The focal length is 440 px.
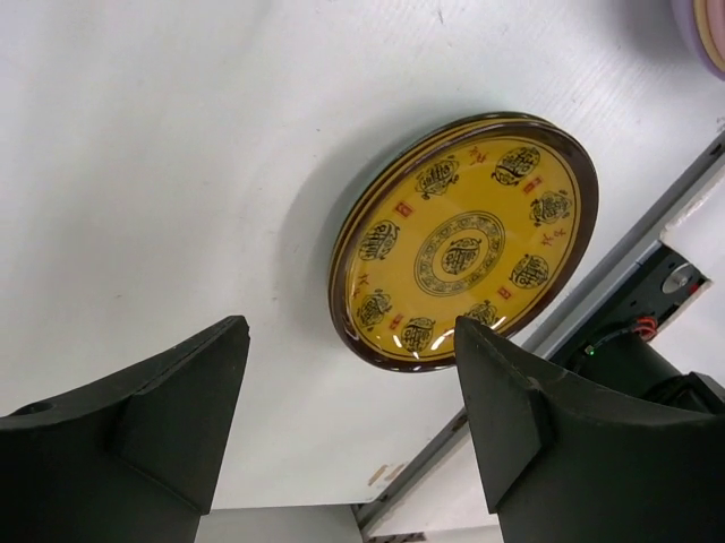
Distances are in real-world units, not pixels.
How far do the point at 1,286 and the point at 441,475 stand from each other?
386mm

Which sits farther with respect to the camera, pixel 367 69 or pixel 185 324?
pixel 185 324

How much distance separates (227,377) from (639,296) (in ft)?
1.181

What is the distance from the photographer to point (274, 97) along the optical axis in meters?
0.169

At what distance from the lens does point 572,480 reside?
0.065 meters

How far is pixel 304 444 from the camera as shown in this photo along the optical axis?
1.048 feet

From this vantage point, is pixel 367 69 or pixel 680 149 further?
pixel 680 149

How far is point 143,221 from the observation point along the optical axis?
0.179 meters

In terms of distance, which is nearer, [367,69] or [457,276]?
[367,69]

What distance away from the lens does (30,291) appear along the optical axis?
0.180 m

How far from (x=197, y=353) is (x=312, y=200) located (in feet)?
0.354

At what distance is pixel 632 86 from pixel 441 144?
12.4cm

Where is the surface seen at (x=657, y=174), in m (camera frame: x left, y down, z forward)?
(-0.184, -0.065, 0.276)

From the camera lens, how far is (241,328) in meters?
0.149

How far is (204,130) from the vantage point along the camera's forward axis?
167 millimetres

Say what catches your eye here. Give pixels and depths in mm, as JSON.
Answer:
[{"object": "metal rail", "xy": [634, 260], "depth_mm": 328}, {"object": "dark-rimmed yellow patterned plate", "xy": [465, 242], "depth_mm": 235}]

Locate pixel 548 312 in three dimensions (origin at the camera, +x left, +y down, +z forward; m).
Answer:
(-0.136, 0.026, 0.328)

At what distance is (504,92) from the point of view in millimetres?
202
